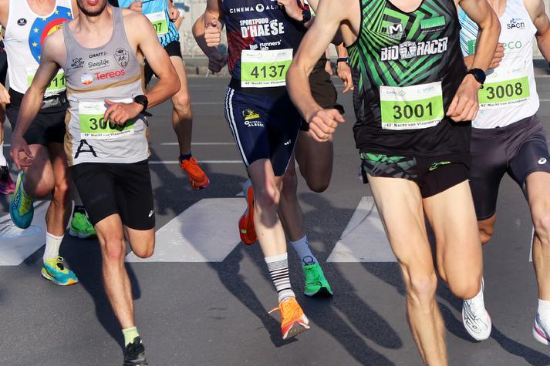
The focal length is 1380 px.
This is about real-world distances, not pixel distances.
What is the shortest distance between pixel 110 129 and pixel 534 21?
216 cm

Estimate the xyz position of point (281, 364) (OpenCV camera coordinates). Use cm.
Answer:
(3, 79, 605)

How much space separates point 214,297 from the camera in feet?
24.1

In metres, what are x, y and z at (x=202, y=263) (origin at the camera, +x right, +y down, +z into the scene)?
(-0.43, 0.48, 8.22)

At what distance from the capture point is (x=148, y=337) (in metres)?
6.58

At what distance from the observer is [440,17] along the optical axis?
17.6 ft

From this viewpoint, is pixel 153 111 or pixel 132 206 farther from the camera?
pixel 153 111

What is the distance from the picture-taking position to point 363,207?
32.8ft

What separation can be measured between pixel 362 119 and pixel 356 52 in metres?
0.27

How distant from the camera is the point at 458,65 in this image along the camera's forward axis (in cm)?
548

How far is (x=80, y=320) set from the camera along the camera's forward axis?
22.8 feet

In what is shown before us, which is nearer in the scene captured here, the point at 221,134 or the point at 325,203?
the point at 325,203

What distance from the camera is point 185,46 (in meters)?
27.0

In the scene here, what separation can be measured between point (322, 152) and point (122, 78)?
1202 mm

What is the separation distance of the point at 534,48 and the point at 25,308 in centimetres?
2130

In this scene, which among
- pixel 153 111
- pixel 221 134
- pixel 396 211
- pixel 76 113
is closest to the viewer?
pixel 396 211

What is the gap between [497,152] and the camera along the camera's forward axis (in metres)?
6.55

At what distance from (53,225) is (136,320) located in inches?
44.0

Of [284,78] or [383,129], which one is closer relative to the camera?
[383,129]

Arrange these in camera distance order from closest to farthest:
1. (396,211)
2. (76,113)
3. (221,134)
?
(396,211)
(76,113)
(221,134)

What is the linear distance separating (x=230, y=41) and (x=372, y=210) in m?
3.03

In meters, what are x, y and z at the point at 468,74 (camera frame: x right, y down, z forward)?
(0.76, -0.43, 5.43)

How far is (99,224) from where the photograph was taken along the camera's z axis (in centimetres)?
633
